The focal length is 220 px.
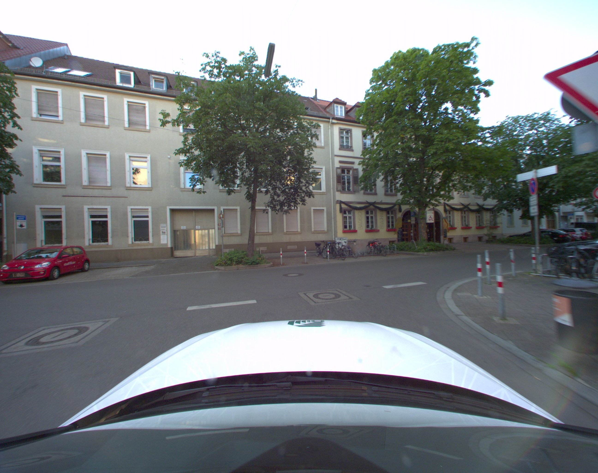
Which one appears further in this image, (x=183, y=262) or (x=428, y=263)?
(x=183, y=262)

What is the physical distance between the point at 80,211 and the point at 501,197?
3680cm

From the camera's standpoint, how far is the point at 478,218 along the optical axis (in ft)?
86.5

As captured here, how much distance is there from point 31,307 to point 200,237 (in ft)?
40.6

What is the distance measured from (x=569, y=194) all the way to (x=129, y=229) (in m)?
34.7

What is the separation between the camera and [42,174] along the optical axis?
14.4 metres

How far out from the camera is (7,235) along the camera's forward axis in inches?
538

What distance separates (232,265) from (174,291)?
16.7 ft

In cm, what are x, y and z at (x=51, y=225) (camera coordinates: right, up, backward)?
(-1869, 67, -1662)

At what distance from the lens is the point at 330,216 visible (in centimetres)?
2042

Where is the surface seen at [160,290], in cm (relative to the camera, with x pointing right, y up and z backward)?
(-435, -165, -682)

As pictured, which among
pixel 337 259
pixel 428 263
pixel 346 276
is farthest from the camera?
pixel 337 259

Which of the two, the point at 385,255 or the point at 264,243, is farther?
the point at 264,243

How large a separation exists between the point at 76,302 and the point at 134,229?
1213 centimetres

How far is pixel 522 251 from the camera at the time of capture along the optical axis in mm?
15253

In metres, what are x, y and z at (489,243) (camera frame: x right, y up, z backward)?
(18.65, -0.81, -22.38)

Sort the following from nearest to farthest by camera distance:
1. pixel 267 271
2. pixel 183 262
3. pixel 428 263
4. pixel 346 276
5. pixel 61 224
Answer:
1. pixel 346 276
2. pixel 267 271
3. pixel 428 263
4. pixel 183 262
5. pixel 61 224

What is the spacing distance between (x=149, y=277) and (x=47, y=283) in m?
4.10

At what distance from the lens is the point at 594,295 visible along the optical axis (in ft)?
15.2

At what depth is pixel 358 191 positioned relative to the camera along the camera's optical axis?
69.7 feet

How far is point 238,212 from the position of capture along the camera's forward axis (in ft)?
58.8

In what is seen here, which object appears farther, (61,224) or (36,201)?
(61,224)

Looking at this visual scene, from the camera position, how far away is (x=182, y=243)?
17151mm
